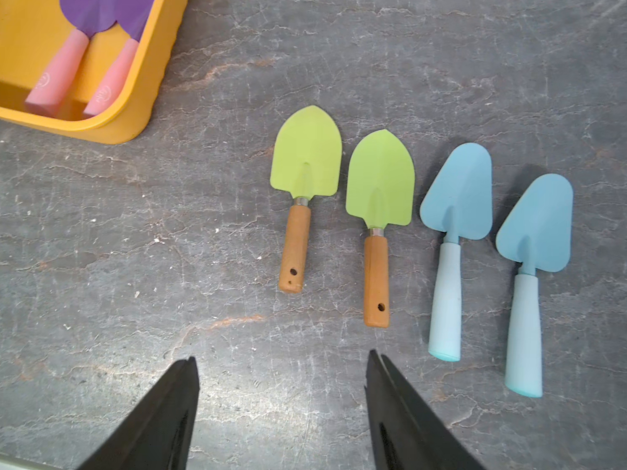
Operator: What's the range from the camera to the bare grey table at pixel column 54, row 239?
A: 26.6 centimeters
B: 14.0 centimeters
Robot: A
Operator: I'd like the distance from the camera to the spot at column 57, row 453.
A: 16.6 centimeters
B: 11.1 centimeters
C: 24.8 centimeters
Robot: C
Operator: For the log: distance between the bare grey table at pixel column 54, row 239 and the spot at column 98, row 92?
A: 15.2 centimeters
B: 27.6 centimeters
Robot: A
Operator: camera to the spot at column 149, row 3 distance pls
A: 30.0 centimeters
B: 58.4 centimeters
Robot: A
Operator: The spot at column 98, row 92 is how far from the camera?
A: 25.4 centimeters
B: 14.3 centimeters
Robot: A
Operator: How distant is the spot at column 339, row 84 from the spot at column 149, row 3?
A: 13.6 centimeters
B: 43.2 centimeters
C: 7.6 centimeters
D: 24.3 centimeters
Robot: D
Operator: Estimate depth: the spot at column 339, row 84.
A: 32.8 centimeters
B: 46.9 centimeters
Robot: A
